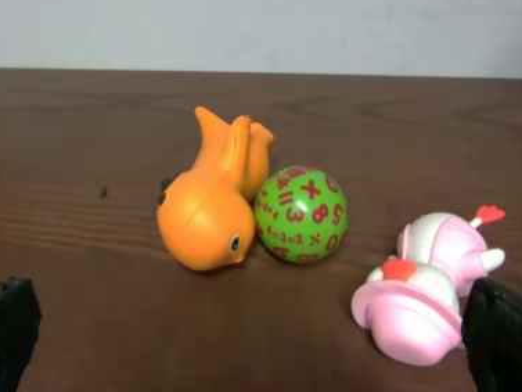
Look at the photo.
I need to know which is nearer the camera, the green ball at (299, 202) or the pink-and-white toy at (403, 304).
the pink-and-white toy
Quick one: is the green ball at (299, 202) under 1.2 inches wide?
no
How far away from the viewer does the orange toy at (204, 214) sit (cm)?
approximately 29.5 centimeters
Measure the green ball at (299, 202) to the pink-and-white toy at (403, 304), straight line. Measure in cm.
approximately 8.7 centimeters
